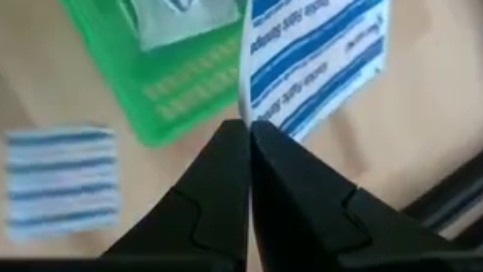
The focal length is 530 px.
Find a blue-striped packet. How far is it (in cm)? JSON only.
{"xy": [60, 160], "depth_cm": 29.7}
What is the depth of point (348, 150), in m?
0.37
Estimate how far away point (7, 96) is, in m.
0.28
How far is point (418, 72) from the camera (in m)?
0.38
